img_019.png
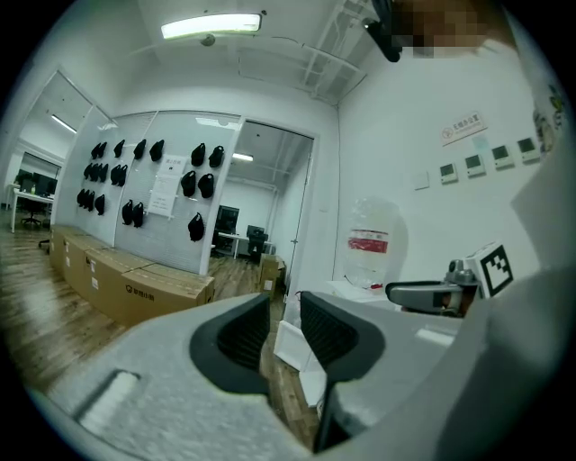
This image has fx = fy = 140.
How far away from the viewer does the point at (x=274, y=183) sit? approx. 14.7 feet
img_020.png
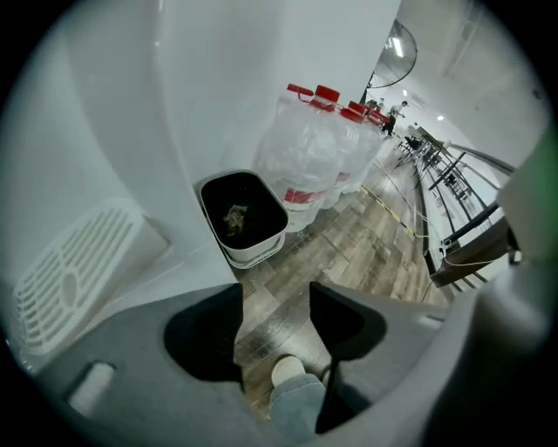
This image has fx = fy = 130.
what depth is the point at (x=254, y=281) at approx. 1.5 feet
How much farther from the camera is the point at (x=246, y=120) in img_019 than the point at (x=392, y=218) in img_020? 1.8 feet
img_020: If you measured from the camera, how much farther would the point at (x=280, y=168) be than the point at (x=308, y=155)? approx. 0.2 feet
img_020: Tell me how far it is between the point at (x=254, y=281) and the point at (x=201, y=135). approx. 1.6 feet
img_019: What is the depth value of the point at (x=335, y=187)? approx. 4.7 feet
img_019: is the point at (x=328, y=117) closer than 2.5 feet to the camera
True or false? false
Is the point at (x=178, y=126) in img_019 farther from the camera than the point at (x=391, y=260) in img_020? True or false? true
